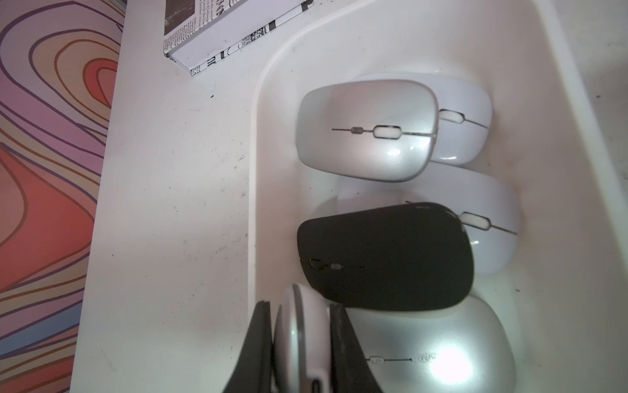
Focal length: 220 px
Prompt: Say whether the spot at <59, 21> sits closer to the lens than the storage box seen at <257, 136> does.
Response: no

Prompt: distance from the spot at <515, 207> to the storage box seen at <257, 136> (m)? Number only.
Response: 0.161

Prompt: what is distance of the spot at <515, 207> to the camera
Use m. Number only.
Response: 0.126

Prompt: What's the camera depth reading for the spot at <241, 206> (m)? Number only.
Response: 0.225

Prompt: Of the two, the spot at <136, 199> and the spot at <415, 306>, which one is farther back?
Response: spot at <136, 199>

Prompt: depth of the spot at <530, 373>
Use m. Number only.
Response: 0.120

